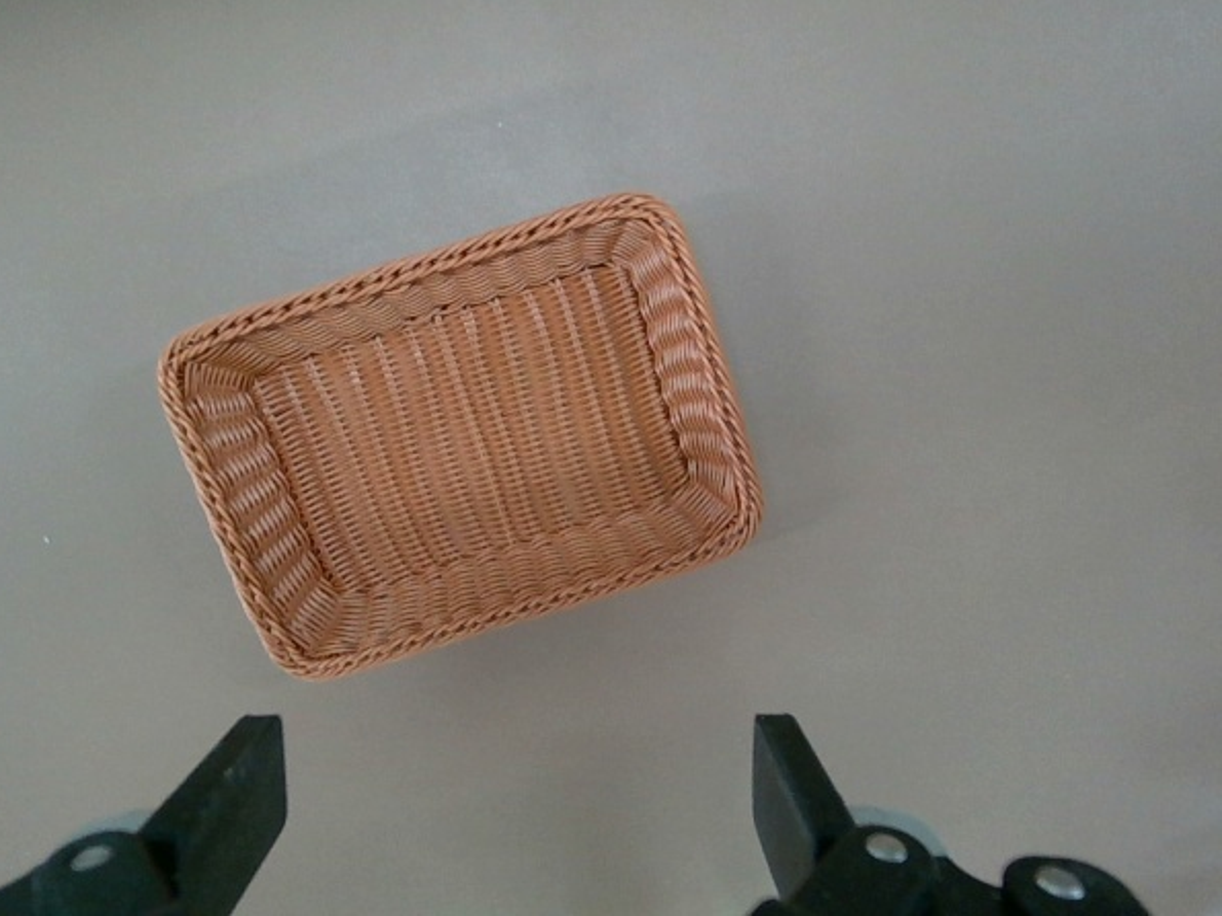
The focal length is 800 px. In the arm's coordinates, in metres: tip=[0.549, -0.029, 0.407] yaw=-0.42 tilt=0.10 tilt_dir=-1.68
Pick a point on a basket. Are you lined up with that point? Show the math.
Basket: pixel (475, 434)
Spot straight below the gripper: (539, 418)
Gap right in the picture: about -0.045 m
Gap up in the picture: about -0.010 m
Picture right, in the arm's axes = (cos(yaw), sin(yaw)) = (cos(-0.42), sin(-0.42)) = (0.913, -0.408)
Picture up, in the arm's axes = (-sin(yaw), cos(yaw)) = (0.408, 0.913)
Move = gap right * picture right + gap up * picture up = -0.045 * (0.913, -0.408) + (-0.010) * (0.408, 0.913) = (-0.045, 0.009) m
New position = tip + move = (0.549, -0.029) + (-0.045, 0.009) = (0.504, -0.020) m
Length of the move = sqrt((-0.045)^2 + 0.009^2) = 0.046 m
Lined up (within 0.02 m)? 0.046 >= 0.02, so no
